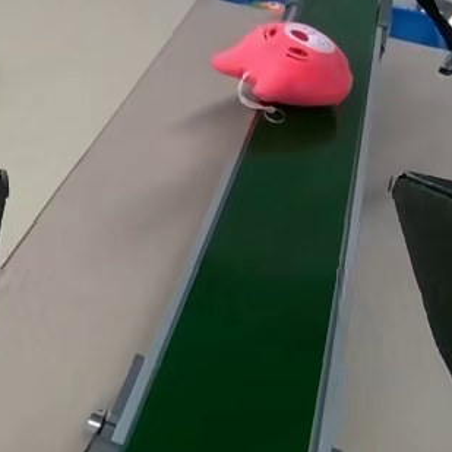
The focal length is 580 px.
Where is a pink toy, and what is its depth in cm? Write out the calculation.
Pixel: (290, 66)
Edge pixels: (212, 63), (348, 63)
Span in pixels = 348 - 212 = 136 px
True span: about 9.9 cm
Distance from the camera = focal length * true span / span in pixels = 580 * 9.9 / 136 = 42.2 cm
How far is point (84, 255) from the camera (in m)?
0.411
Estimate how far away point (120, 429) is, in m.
0.241
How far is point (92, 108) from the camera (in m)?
0.541
